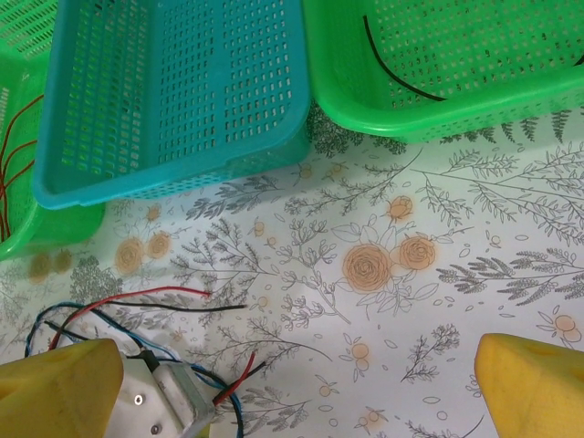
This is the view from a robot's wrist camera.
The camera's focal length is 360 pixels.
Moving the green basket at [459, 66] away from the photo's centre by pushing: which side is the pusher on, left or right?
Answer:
Left.
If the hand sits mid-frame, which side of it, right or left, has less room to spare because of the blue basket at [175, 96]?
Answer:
Left.
